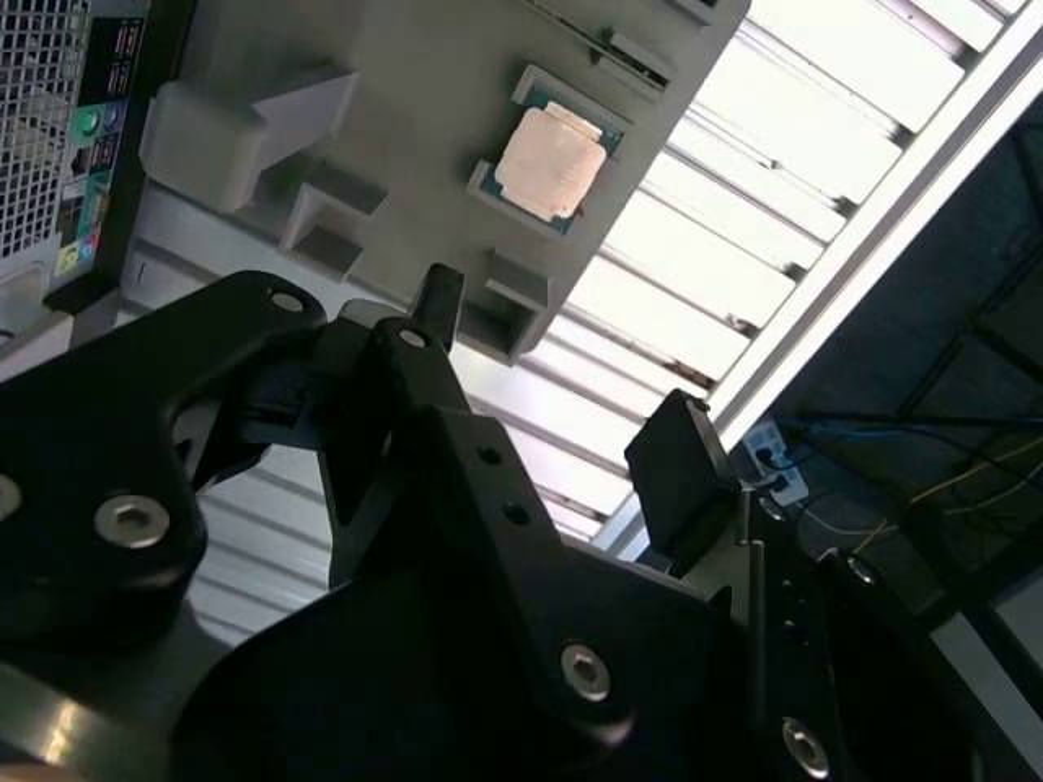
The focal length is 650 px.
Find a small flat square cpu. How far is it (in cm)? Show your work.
Location: (550, 163)
Endpoints: (508, 140), (591, 187)
Size in pixels = √((591 − 508)² + (187 − 140)²) = 95 px
Actual size ≈ 4.4 cm
Depth = focal length × actual size ÷ size in pixels = 650 × 4.4 ÷ 95 = 30.1 cm
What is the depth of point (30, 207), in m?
0.266
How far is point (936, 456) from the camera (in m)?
1.357
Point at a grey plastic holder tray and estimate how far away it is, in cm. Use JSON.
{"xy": [409, 98], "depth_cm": 30.2}
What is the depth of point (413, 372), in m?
0.100
